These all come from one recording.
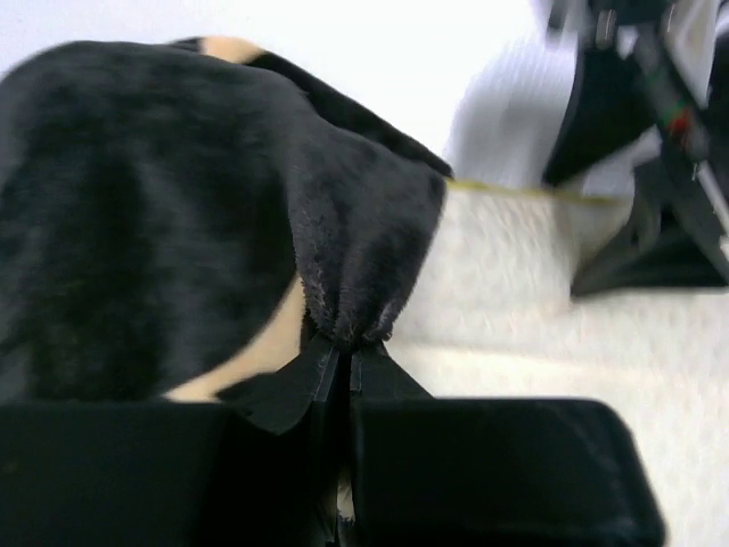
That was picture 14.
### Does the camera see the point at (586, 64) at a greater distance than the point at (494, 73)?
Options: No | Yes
No

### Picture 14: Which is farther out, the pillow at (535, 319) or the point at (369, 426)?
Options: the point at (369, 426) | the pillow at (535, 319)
the pillow at (535, 319)

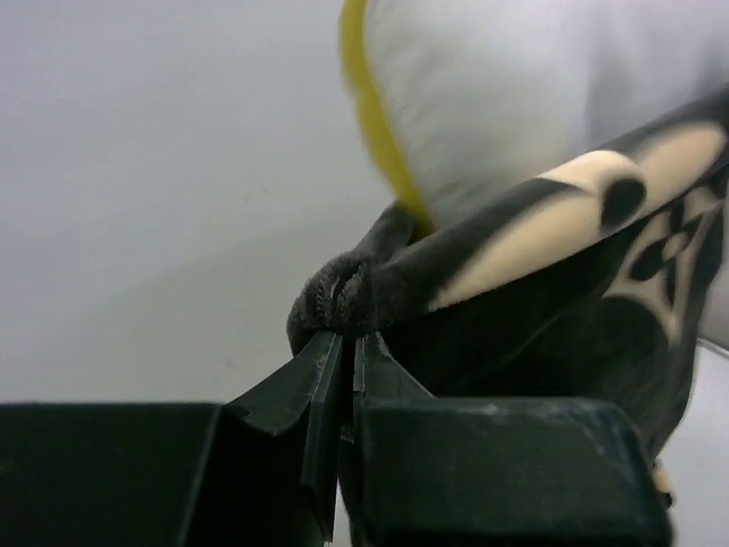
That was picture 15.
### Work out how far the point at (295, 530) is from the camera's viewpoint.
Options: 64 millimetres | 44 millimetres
64 millimetres

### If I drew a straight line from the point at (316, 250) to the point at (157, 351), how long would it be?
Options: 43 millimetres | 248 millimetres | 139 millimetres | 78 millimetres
248 millimetres

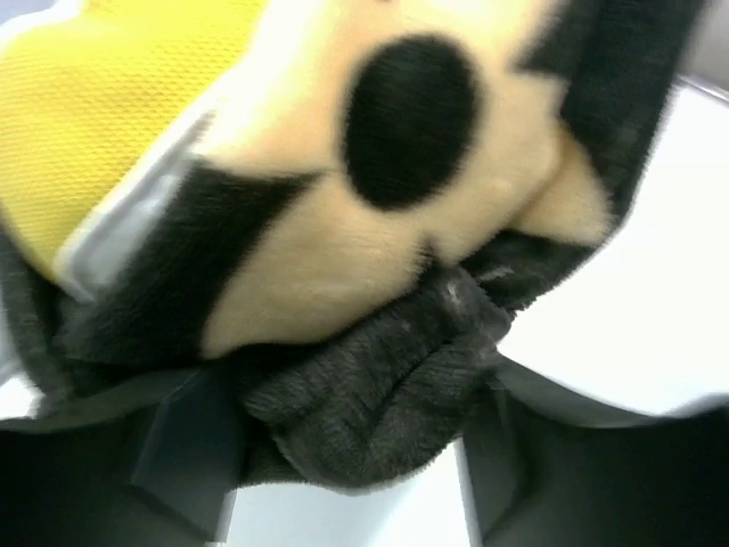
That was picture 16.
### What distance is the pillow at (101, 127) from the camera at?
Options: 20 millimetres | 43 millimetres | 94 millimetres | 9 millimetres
94 millimetres

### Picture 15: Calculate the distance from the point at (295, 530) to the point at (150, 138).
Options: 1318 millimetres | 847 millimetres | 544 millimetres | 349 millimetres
544 millimetres

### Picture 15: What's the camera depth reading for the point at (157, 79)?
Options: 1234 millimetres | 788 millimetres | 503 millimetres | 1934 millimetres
503 millimetres

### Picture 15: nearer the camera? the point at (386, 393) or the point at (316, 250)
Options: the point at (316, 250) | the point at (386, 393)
the point at (386, 393)

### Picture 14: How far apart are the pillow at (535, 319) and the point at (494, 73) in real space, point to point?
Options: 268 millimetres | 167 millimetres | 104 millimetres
167 millimetres

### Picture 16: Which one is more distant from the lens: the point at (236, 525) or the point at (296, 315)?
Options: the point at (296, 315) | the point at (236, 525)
the point at (236, 525)

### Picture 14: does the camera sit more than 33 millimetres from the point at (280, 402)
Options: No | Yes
Yes

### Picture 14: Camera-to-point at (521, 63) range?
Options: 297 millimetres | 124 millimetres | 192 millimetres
297 millimetres

